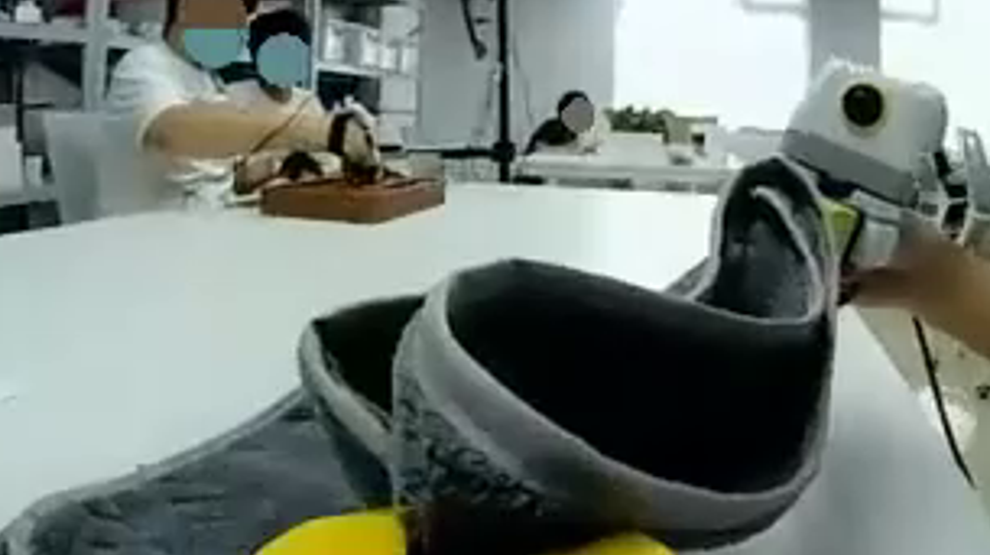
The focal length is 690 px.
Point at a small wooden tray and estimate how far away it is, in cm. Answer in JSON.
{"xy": [309, 202], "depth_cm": 122.4}
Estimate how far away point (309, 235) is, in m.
1.052
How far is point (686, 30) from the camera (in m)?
5.639
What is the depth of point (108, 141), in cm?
133.8
